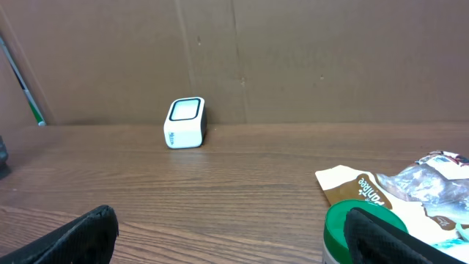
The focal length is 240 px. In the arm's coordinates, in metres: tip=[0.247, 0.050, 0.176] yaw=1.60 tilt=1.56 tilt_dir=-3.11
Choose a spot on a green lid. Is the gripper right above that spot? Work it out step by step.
Green lid: pixel (334, 238)
Spot straight below the gripper: below the image
Gap right in the image: about 0.073 m
Gap up in the image: about 0.071 m
Image right, in the arm's axes = (cos(yaw), sin(yaw)) = (cos(1.60), sin(1.60)) = (-0.029, 1.000)
Image up, in the arm's axes = (-sin(yaw), cos(yaw)) = (-1.000, -0.029)
Move = gap right * image right + gap up * image up = 0.073 * (-0.029, 1.000) + 0.071 * (-1.000, -0.029) = (-0.073, 0.071) m
Goal = tip + move = (0.247, 0.050) + (-0.073, 0.071) = (0.174, 0.121) m
Distance to move = sqrt((-0.073)^2 + 0.071^2) = 0.102 m
Lined up (within 0.02 m)? 0.102 >= 0.02, so no
